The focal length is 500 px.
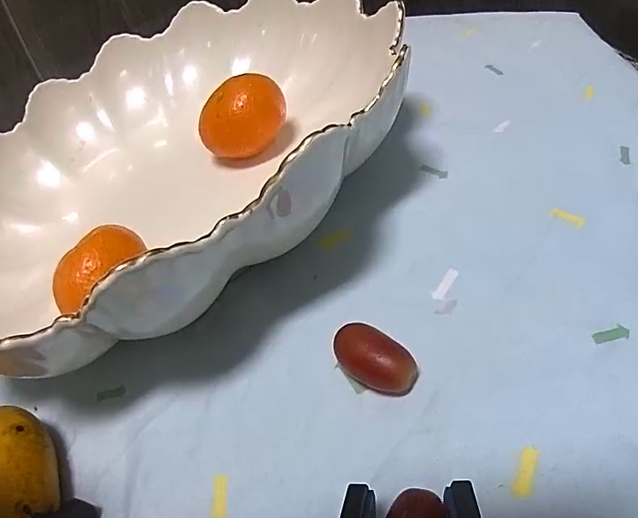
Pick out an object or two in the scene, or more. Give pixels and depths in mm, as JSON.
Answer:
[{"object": "bowl", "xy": [144, 265], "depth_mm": 126}, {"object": "mango", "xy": [9, 466], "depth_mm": 139}]

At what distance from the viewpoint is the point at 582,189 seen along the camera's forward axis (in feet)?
0.64

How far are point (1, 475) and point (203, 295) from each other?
0.10 meters

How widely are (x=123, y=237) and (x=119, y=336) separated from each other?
0.05 meters

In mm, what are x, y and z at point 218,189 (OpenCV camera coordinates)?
(-51, -37, 249)

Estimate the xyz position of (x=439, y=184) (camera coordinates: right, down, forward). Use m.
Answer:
(0.053, -0.035, 0.218)

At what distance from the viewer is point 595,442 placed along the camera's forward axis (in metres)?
0.12

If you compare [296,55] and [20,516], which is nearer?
[20,516]

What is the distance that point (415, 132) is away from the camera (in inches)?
9.92

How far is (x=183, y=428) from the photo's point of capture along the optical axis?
0.17 m

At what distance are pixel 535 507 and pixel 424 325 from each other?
0.240ft

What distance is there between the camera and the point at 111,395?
0.611 feet

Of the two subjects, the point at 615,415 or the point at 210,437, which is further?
the point at 210,437

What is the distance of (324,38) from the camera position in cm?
27.0

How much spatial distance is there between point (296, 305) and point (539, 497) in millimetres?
113

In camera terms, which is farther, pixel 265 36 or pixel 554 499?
pixel 265 36

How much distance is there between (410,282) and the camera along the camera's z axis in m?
0.18

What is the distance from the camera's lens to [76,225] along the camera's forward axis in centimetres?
27.2
